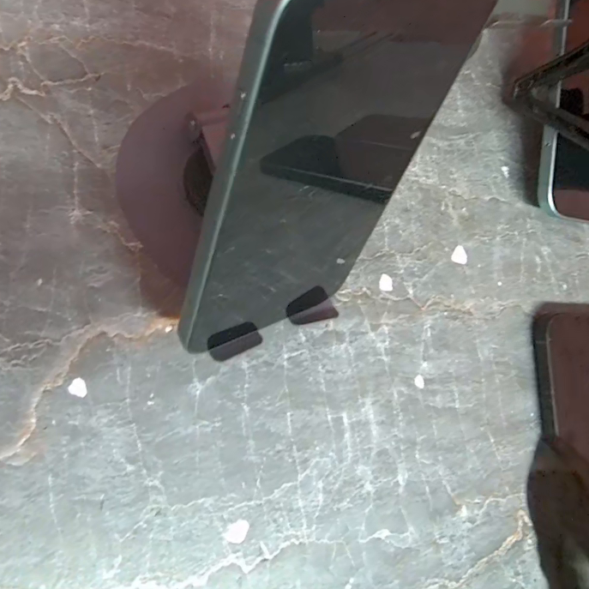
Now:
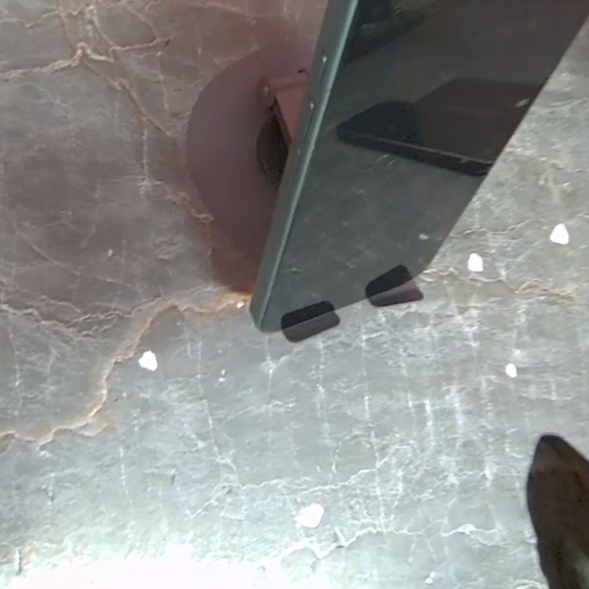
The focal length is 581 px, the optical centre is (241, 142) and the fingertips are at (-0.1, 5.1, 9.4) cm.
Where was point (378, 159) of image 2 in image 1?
[299, 190]
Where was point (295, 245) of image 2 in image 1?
[221, 272]
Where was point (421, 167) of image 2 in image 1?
[339, 197]
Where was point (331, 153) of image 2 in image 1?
[256, 185]
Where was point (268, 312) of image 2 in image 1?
[195, 334]
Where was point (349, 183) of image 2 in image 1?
[272, 212]
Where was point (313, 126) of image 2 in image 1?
[233, 156]
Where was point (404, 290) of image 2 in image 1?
[321, 309]
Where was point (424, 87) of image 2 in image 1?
[342, 123]
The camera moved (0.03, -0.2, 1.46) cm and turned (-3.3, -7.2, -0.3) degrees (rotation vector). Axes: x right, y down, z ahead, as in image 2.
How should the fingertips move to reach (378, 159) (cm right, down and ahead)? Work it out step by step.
In image 1: (299, 190)
Lens distortion: small
With the camera's turn undone = (299, 190) rotated by (3.3, 7.2, 0.3) degrees = (374, 158)
Parallax in x = 374 - 378 = -4 px, too small to triangulate
Estimated depth ~ 14.4 cm
Right of the camera = (x - centre x) * depth / focal length = (378 - 241) * 14.4 / 581 = 3.4 cm
Down from the camera = (y - centre y) * depth / focal length = (159 - 142) * 14.4 / 581 = 0.4 cm
From the fingertips = (right, down, depth) - fingertips = (3.4, 0.4, 14.4) - (-0.1, 5.1, 9.4) = (3.5, -4.7, 5.0) cm
Between the fingers? no
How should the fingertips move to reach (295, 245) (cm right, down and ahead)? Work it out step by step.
In image 1: (221, 272)
Lens distortion: small, but non-square pixels can throw off triangulation
Estimated depth ~ 15.8 cm
Right of the camera ~ 1.5 cm
Down from the camera ~ 2.6 cm
From the fingertips = (right, down, depth) - fingertips = (1.5, 2.6, 15.8) - (-0.1, 5.1, 9.4) = (1.6, -2.5, 6.4) cm
Between the fingers? no
